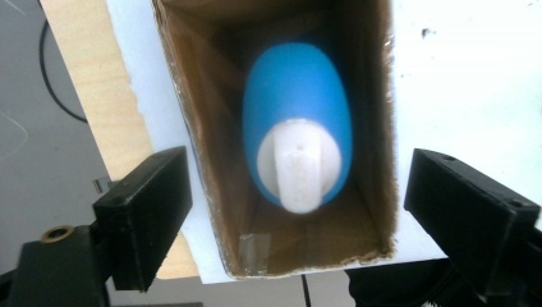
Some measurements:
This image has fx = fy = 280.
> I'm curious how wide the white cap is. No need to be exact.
31 millimeters
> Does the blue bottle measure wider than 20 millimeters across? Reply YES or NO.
YES
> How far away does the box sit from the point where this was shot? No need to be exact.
205 millimeters
